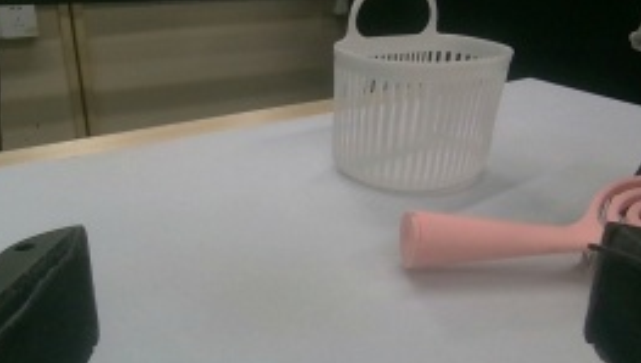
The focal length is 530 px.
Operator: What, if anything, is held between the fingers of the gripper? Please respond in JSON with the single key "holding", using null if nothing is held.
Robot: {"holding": null}
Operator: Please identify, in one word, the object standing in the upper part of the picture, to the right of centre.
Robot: Basket
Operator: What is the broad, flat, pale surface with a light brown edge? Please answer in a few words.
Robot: A table top
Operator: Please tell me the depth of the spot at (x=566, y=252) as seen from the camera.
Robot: 292 millimetres
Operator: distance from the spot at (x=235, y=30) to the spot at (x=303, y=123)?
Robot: 1248 millimetres
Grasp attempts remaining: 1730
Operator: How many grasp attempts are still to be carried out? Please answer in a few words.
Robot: 1730 grasp attempts
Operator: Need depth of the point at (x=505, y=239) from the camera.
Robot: 280 millimetres
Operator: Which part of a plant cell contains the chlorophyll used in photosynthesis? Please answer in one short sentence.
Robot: Chlorophyll is contained in the chloroplasts.
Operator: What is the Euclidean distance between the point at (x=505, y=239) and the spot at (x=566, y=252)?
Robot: 39 millimetres
